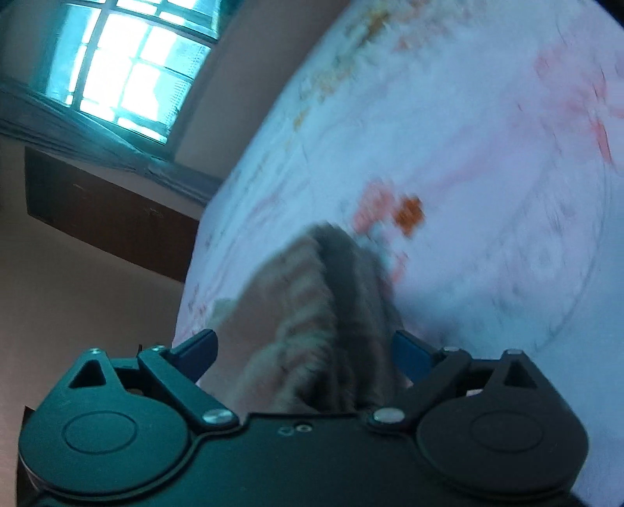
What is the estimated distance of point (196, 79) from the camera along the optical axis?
136.8 centimetres

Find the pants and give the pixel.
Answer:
[312,281]

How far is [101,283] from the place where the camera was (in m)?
2.205

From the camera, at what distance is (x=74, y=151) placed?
4.745 ft

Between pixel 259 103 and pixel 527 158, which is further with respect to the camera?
pixel 259 103

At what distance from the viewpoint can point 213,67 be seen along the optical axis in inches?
52.11

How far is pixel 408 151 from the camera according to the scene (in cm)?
24.0

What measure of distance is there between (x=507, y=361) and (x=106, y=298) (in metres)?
2.858

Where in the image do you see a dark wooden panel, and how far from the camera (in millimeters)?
(109,211), 1966 millimeters

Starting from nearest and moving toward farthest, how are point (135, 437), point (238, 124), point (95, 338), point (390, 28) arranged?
point (135, 437) < point (390, 28) < point (238, 124) < point (95, 338)

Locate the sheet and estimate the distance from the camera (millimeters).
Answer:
(488, 156), 161 millimeters

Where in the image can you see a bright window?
(129, 66)

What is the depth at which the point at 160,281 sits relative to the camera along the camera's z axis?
2.563 meters

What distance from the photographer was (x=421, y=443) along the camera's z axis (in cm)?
4.7

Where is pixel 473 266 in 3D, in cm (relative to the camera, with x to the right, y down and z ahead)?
(9.7, 0.0, 15.1)

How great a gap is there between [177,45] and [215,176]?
0.975 metres

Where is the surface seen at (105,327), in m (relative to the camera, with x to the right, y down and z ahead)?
(-1.777, 0.532, 2.045)

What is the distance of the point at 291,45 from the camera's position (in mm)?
1247

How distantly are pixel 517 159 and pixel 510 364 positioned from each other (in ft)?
0.447

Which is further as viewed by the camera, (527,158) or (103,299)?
(103,299)

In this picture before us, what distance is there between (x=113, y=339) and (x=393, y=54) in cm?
266.0
